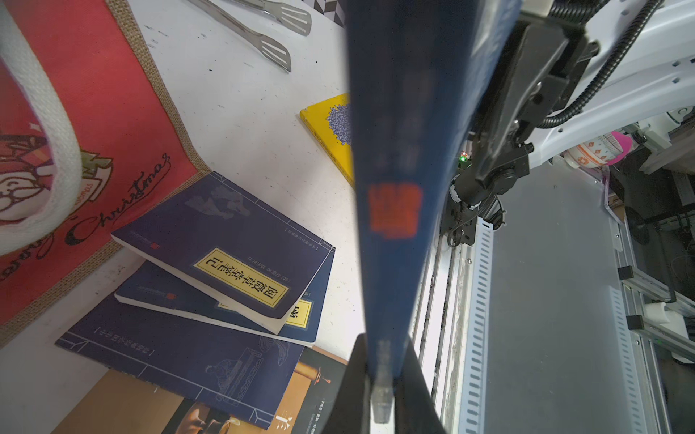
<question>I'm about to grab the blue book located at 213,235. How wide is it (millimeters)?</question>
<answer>My estimate is 128 millimeters.</answer>
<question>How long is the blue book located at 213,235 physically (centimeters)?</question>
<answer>close to 19.5 centimeters</answer>
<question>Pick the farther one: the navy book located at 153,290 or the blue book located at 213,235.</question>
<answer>the blue book</answer>
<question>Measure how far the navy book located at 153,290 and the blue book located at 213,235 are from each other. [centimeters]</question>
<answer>Looks like 7.4 centimeters.</answer>
